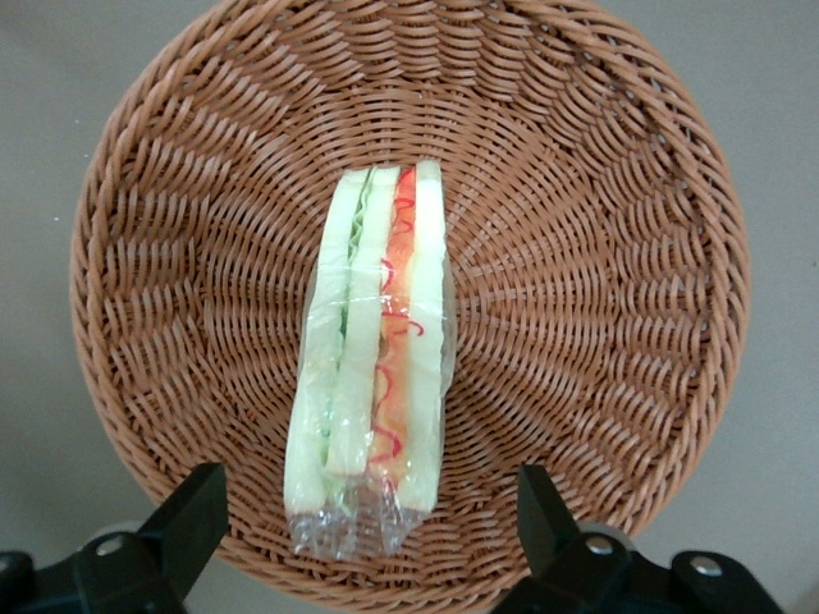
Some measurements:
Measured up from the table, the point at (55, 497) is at 0 millimetres.
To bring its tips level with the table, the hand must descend 112 millimetres.
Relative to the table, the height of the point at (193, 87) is 48 millimetres.
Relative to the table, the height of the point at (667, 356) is 39 millimetres.
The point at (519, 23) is 49 millimetres above the table.
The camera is 263 millimetres above the table.
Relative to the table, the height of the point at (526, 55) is 37 millimetres.
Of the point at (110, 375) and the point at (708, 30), the point at (110, 375) is higher.
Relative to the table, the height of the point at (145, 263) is 35 millimetres.
